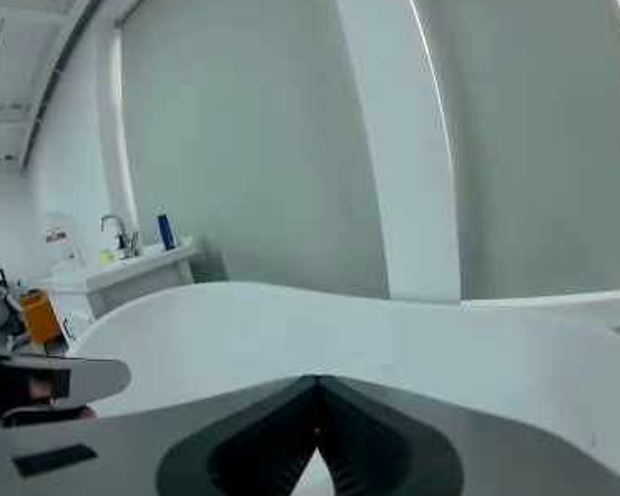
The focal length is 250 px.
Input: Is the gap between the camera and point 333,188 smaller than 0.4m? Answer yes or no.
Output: No.
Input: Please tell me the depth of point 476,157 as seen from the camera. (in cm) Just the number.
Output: 65.9
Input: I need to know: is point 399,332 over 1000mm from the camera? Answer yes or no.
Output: No.
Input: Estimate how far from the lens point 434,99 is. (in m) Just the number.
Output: 0.555
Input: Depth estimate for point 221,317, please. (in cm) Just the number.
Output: 85.2
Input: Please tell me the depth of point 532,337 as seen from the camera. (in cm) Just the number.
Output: 48.9
